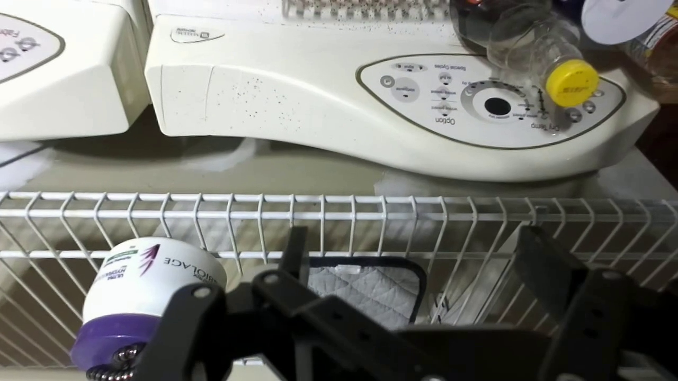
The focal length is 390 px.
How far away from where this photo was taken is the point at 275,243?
33.7cm

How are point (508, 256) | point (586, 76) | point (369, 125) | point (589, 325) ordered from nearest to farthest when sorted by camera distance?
point (589, 325) < point (586, 76) < point (508, 256) < point (369, 125)

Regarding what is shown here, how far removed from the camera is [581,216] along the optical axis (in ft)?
1.065

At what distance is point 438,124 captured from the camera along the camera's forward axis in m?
0.474

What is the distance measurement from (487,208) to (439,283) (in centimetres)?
10.3

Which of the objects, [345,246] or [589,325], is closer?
[589,325]

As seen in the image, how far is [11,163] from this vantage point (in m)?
0.825

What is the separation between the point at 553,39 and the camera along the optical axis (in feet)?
1.128

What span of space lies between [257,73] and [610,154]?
1.591ft

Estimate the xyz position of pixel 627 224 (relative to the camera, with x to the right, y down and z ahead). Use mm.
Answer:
(246, 27, 334)

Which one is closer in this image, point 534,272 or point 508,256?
point 534,272

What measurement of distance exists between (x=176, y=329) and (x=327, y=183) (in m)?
0.723

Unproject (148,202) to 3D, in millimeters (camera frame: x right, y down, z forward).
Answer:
(-156, 8, 313)

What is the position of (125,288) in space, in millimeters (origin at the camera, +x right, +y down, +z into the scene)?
(-156, 70, 282)

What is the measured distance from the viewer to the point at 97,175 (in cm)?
80.7

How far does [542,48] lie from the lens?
13.45 inches

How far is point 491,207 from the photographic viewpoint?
1.075ft

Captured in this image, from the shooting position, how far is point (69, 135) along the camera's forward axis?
19.33 inches

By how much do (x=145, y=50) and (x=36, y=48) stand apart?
0.388ft

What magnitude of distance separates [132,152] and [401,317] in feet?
2.387

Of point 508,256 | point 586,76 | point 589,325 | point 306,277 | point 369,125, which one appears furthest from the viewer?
point 369,125

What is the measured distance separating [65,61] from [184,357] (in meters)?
0.494

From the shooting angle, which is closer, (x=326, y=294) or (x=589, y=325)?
(x=589, y=325)
